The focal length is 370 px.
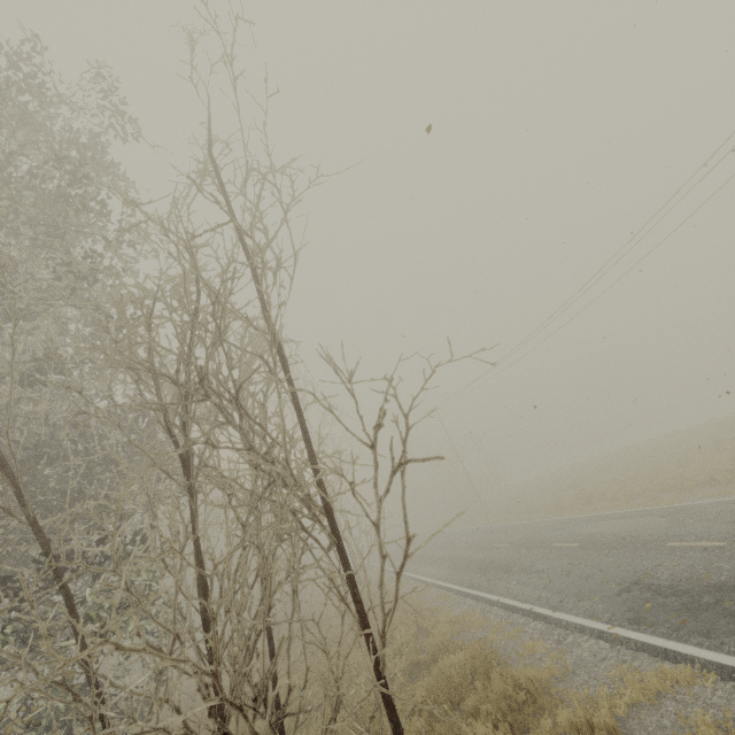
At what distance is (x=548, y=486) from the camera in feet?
106

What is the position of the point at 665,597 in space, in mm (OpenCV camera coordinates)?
(5870, 4535, 7238)

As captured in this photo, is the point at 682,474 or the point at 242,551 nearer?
the point at 242,551

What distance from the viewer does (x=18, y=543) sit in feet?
25.5

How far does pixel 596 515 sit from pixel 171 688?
57.9 ft

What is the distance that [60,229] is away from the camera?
7.50 m

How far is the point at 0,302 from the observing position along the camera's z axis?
709 cm

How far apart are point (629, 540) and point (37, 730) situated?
15.5 metres

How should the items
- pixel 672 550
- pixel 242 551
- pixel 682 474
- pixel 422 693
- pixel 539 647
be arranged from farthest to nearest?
pixel 682 474 → pixel 672 550 → pixel 539 647 → pixel 422 693 → pixel 242 551

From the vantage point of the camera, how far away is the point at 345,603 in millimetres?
3998

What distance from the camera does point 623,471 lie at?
24625 mm

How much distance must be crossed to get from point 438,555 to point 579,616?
15.6m

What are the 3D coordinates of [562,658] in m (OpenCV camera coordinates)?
(3.76, 5.62, 7.10)

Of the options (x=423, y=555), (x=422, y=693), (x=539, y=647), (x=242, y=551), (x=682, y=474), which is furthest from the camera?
(x=423, y=555)

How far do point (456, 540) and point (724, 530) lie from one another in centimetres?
1808

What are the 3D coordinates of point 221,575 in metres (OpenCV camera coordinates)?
(-1.74, 2.48, 4.37)

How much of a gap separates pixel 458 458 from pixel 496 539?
71.2 ft

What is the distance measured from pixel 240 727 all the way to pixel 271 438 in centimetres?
1016

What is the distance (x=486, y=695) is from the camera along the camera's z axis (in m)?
6.52

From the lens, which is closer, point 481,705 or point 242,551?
point 242,551

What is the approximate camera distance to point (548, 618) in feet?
28.8

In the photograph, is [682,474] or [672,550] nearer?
[672,550]
